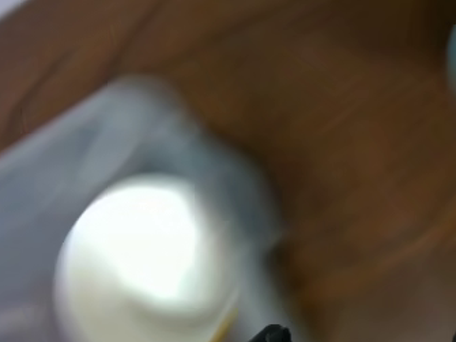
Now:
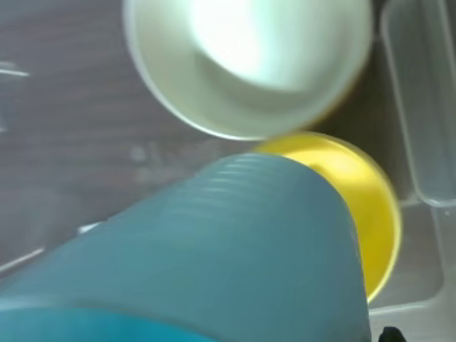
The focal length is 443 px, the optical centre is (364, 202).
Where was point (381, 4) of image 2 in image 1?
[268, 216]
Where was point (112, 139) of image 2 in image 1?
out of view
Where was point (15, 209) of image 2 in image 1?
out of view
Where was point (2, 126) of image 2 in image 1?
out of view
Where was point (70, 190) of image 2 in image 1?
out of view
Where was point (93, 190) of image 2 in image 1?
out of view
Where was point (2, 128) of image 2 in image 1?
out of view
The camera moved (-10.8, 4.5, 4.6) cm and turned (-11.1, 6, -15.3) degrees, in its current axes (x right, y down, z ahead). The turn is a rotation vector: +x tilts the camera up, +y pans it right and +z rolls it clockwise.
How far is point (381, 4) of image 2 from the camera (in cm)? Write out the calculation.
Same point in image 1: (268, 216)
Lens distortion: small
Corrected for the turn = (268, 216) rotated by (11.1, -6, 15.3) degrees = (228, 96)
Disparity in x = 228 − 381 = -153 px
Pixels from centre = 228 − 364 = -136 px
Depth = (focal length × move right − pixels from centre × move ahead) ÷ disparity = (443 × (-10.8) − (-136) × 4.6) ÷ (-153) = (-4784.4 − (-625.6)) ÷ (-153) = -4158.8 ÷ (-153) = 27.2 cm
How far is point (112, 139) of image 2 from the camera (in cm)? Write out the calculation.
Same point in image 1: out of view, so can't triangulate
Depth by eye ≈ 29.1 cm
